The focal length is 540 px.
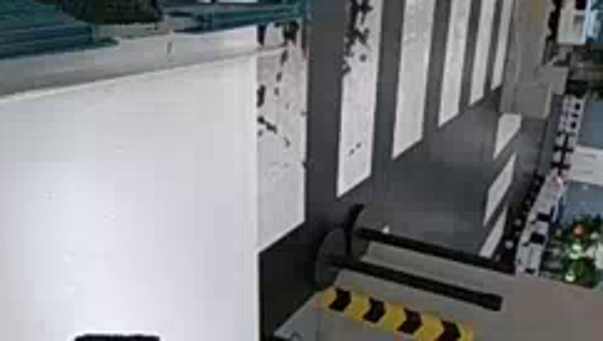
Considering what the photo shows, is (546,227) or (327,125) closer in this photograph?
(327,125)

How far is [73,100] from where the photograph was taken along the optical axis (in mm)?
445

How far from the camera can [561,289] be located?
9.210 feet

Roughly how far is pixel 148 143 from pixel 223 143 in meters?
0.108

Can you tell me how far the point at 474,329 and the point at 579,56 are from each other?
1297.5cm

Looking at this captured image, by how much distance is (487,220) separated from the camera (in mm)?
7090

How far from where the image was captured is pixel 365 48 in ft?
8.730

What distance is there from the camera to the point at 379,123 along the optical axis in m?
3.032

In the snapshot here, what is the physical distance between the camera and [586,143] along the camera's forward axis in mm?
13596

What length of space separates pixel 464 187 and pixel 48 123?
529.1 cm

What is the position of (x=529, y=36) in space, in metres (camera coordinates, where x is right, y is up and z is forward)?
(2.803, 1.661, 6.384)

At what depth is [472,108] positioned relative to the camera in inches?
195.04

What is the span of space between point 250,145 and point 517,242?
931.4 cm

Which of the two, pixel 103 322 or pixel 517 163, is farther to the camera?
pixel 517 163

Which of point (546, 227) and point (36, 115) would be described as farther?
point (546, 227)

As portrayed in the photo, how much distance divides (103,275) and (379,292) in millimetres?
2385

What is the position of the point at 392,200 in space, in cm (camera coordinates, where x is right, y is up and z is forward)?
(59.9, -19.6, 348.8)

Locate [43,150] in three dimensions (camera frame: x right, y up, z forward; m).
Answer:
(-0.193, 0.015, 0.432)

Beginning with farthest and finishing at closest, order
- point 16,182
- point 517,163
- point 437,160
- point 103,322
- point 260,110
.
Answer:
point 517,163
point 437,160
point 260,110
point 103,322
point 16,182

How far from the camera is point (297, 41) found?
2128 millimetres

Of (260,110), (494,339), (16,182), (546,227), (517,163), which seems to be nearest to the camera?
(16,182)

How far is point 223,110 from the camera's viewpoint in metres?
0.604

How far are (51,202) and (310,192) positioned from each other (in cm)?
204.2
